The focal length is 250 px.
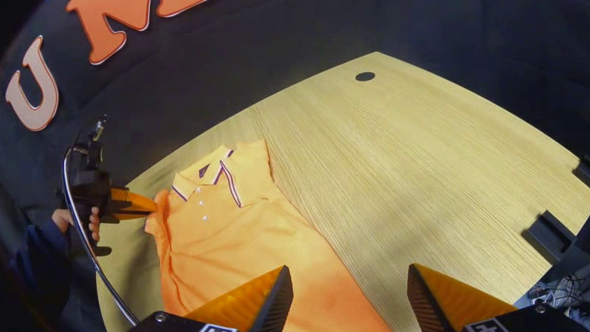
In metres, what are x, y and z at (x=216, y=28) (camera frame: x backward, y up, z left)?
(-0.471, 0.355, 0.199)

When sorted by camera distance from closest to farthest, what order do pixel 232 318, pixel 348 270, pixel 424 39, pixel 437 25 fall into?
pixel 232 318 → pixel 348 270 → pixel 437 25 → pixel 424 39

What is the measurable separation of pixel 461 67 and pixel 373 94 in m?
0.323

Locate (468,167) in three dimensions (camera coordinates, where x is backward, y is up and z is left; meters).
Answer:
(-0.306, -0.003, -0.258)

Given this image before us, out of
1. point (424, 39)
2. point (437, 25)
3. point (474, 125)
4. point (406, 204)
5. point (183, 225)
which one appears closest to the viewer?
point (406, 204)

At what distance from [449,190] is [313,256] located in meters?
0.216

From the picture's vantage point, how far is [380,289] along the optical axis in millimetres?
248

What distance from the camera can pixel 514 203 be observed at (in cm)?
23.5

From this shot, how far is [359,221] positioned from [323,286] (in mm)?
113

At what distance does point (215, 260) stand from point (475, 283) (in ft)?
1.214

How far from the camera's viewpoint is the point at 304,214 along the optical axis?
369 mm

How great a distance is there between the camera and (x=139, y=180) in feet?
2.216

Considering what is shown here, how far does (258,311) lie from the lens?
0.305 ft

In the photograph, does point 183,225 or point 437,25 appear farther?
point 437,25

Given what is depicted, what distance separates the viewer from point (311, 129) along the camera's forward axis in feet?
1.681

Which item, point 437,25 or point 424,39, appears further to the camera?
point 424,39

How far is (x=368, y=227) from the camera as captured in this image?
313 millimetres

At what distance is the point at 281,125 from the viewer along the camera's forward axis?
1.851ft

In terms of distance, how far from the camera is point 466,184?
29.0 cm

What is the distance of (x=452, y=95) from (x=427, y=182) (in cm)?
26.5

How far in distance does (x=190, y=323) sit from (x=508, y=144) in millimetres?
468

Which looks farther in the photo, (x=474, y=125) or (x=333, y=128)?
(x=333, y=128)

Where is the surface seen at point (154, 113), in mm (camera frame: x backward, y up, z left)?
(-583, 158, 388)
